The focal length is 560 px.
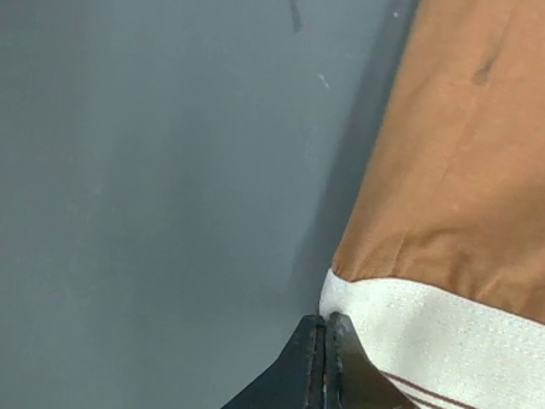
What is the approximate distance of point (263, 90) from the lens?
0.154 metres

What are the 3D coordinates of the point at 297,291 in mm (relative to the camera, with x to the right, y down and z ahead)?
(7, 25, 155)

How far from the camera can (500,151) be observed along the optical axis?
146 mm

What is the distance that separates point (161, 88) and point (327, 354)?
0.084m

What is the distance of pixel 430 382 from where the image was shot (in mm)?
144

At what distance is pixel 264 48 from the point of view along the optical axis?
15.4cm

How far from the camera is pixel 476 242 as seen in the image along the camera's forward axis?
14.4cm

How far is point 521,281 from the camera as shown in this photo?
0.470ft

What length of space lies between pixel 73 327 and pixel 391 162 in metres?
0.096

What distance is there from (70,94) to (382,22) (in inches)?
3.37

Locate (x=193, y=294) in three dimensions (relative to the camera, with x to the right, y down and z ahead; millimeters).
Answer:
(-22, 25, 154)

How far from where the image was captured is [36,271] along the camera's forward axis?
0.501ft

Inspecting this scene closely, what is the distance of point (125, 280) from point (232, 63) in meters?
0.065

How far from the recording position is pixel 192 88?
15.3cm

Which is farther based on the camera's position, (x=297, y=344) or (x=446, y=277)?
(x=446, y=277)

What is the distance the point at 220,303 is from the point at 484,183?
0.259 feet

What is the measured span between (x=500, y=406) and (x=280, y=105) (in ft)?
0.336

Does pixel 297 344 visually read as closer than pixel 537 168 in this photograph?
Yes

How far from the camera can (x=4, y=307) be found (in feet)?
0.500

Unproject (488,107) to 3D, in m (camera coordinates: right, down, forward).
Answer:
(0.058, -0.026, 0.146)

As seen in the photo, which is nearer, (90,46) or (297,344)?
(297,344)
